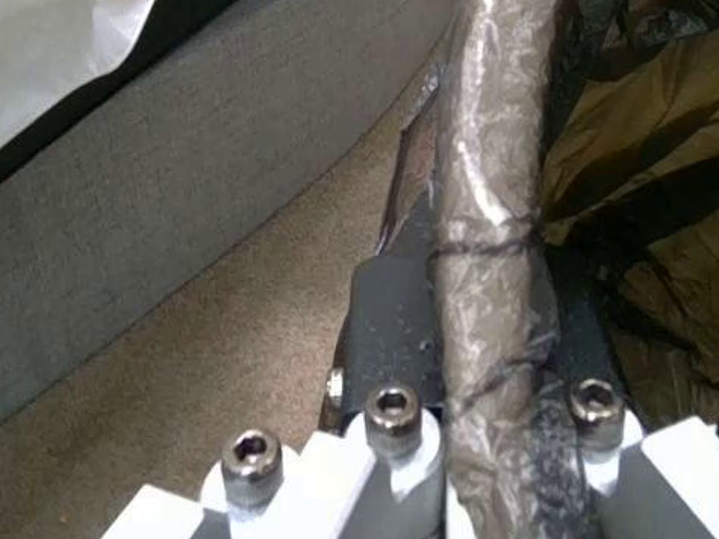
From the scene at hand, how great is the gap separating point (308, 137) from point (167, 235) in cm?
16.8

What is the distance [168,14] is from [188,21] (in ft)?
0.082

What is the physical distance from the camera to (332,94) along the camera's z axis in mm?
754

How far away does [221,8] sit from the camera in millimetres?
615

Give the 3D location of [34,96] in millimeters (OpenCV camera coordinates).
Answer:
(-176, -71, 404)

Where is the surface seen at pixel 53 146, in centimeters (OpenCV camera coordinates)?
(-21.8, -6.7, 53.6)

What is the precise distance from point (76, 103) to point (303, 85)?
234mm

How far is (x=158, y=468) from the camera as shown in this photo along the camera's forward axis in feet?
1.922

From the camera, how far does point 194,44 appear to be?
602mm

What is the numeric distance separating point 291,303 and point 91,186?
19.2 centimetres

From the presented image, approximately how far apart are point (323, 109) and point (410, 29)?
0.151 meters

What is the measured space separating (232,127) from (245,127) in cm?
1.8

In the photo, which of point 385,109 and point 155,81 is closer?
point 155,81

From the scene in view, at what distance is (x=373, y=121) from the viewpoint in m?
0.827

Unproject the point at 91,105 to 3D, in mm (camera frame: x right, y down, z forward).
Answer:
(-198, -92, 552)

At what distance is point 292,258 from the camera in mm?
715

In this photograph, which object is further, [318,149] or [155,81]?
[318,149]

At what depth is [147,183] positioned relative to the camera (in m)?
0.614

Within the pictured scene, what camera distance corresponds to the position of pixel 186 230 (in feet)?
2.186

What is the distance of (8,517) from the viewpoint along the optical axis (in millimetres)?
563
